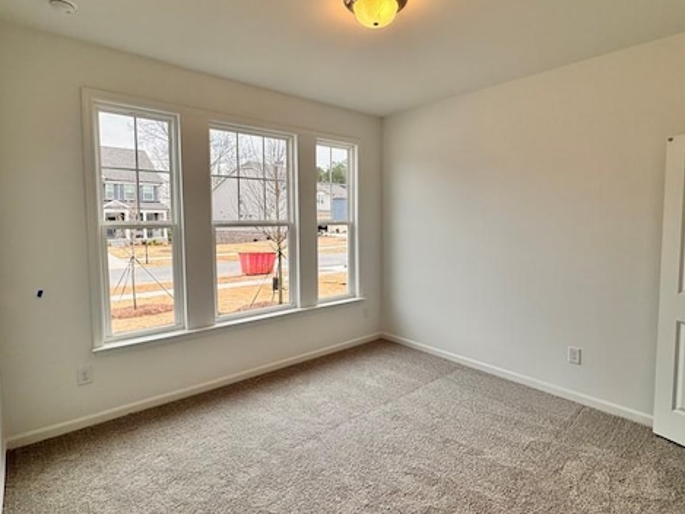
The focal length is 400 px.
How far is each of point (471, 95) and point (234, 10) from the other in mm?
2220

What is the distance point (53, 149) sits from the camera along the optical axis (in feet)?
8.54

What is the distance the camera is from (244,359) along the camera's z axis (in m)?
3.58

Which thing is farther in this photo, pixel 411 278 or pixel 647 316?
pixel 411 278

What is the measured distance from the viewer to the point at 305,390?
332 cm

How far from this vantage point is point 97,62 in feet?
8.88

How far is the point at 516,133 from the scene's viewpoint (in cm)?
324

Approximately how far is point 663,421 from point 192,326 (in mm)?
3365

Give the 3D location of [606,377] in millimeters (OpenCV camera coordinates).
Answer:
(1931, 873, 2863)

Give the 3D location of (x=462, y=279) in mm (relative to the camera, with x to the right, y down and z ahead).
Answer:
(1150, 209, 3774)

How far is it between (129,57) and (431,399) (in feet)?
11.0

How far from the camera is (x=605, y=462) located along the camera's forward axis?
230 cm

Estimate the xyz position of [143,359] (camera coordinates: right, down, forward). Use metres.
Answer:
(-1.45, 0.75, 3.05)

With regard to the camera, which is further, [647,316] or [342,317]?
[342,317]

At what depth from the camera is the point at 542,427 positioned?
8.85ft

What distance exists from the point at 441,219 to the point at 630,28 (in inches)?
80.5

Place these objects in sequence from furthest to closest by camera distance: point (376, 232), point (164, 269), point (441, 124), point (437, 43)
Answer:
point (376, 232) > point (441, 124) > point (164, 269) > point (437, 43)

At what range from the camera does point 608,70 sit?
8.74ft

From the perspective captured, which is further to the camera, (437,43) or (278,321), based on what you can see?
(278,321)

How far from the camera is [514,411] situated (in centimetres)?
293

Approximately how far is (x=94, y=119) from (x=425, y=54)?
7.62 feet

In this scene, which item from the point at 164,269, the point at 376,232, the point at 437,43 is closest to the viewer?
the point at 437,43

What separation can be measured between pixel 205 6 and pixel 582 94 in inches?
102
